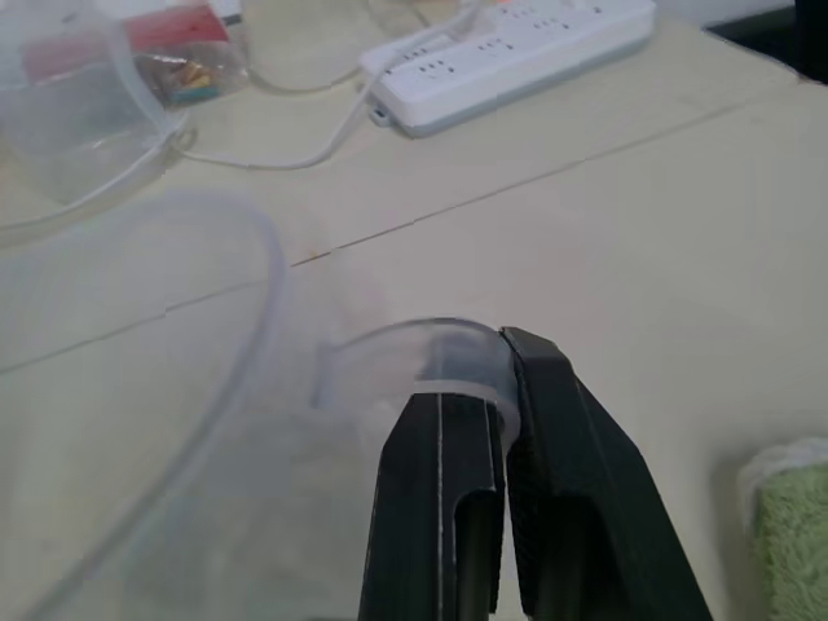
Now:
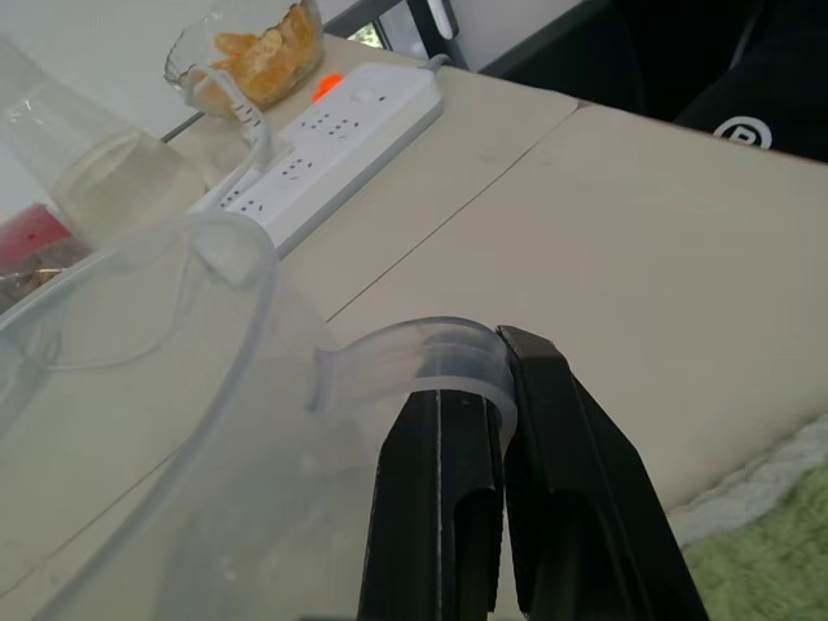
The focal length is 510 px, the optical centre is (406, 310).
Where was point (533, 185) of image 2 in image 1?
[735, 137]
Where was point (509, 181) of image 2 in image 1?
[709, 127]
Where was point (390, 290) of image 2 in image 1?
[568, 183]
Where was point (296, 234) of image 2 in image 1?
[474, 109]
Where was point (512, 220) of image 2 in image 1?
[708, 161]
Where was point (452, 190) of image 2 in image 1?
[645, 118]
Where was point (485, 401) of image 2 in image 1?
on the gripper
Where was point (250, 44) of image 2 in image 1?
out of view
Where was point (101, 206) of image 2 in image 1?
[272, 23]
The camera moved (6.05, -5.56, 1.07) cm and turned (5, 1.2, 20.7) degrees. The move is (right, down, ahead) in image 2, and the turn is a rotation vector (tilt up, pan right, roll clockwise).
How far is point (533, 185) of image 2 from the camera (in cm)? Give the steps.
Match in image 1: (735, 137)
Lens distortion: small
Without the rotation = (735, 137) rotated by (-5, -1.2, -20.7) degrees = (639, 89)
Parallax in x = 639 − 533 = 106 px
Pixels from centre = 639 − 406 = 233 px
Depth = (focal length × move right − pixels from centre × move ahead) ÷ parallax = (510 × 6.05 − 233 × 1.07) ÷ 106 = (3085.5 − 249.31) ÷ 106 = 2836.19 ÷ 106 = 26.8 cm
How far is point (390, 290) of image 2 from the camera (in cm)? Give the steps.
Match in image 1: (568, 183)
Lens distortion: small
Without the rotation = (568, 183) rotated by (-5, -1.2, -20.7) degrees = (507, 184)
Parallax in x = 507 − 390 = 117 px
Pixels from centre = 507 − 406 = 101 px
Depth = (focal length × move right − pixels from centre × move ahead) ÷ parallax = (510 × 6.05 − 101 × 1.07) ÷ 117 = (3085.5 − 108.07) ÷ 117 = 2977.43 ÷ 117 = 25.4 cm
